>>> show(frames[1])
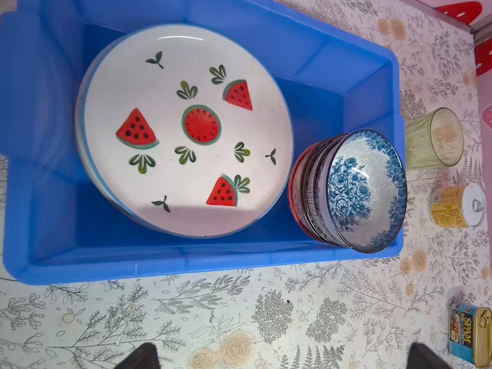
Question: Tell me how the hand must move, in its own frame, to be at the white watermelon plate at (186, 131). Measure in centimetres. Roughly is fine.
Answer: left 10 cm, up 3 cm and forward 22 cm

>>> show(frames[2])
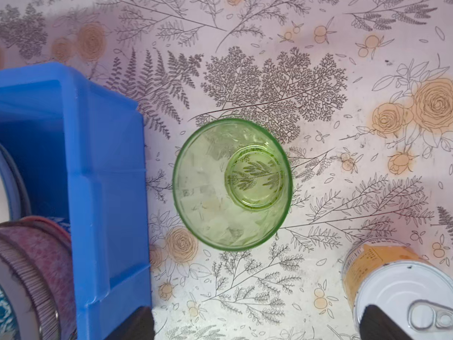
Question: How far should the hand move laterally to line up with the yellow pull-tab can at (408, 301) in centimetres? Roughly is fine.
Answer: right 11 cm

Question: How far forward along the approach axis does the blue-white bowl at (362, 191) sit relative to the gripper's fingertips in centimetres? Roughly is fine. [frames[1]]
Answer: 23 cm

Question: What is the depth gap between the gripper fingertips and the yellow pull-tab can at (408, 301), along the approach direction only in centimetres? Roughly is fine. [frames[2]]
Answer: 6 cm

